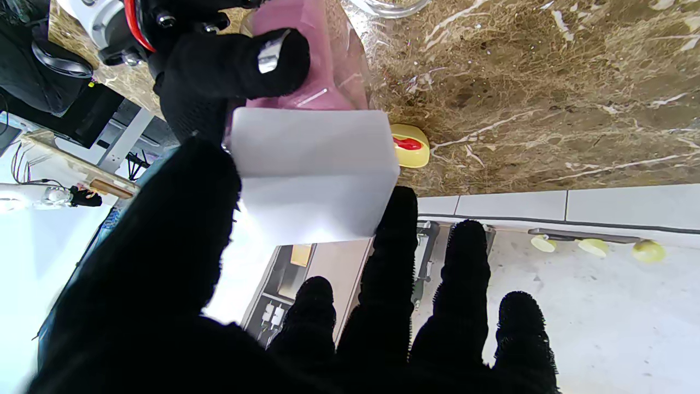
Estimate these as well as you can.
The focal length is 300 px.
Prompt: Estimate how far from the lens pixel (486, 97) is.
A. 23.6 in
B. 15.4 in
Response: B

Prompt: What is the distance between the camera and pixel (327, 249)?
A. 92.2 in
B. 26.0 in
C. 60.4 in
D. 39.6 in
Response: D

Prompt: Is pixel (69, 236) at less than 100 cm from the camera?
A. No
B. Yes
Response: A

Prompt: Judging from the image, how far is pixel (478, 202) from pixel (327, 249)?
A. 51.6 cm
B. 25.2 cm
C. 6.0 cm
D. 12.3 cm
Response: A

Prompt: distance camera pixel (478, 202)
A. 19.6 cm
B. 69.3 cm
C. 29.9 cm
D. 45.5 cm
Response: B

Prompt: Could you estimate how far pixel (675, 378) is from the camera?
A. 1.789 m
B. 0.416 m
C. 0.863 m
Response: B

